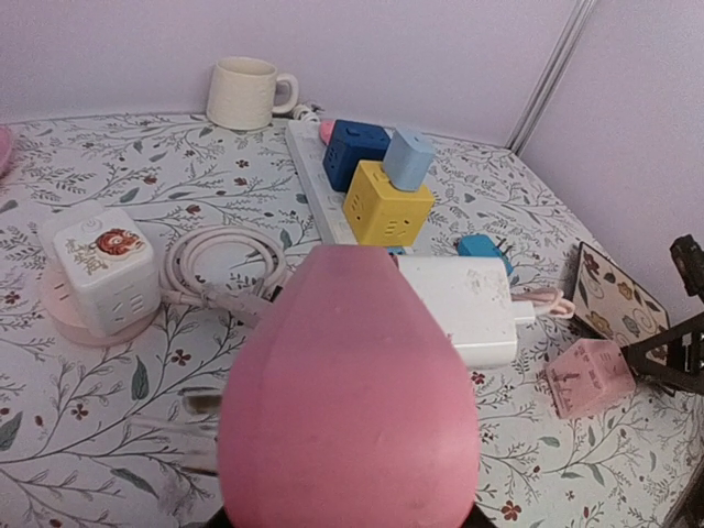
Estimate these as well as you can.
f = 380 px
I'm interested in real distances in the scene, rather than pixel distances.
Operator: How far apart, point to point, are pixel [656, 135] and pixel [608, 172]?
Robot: 12.9 cm.
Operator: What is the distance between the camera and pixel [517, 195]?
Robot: 61.1 cm.
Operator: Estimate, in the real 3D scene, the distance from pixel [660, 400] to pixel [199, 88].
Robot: 79.8 cm.
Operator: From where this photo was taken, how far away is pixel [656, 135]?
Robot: 50.2 cm.
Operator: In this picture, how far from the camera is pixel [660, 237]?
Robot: 51.6 cm.
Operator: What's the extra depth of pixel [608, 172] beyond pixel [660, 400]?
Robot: 26.3 cm.
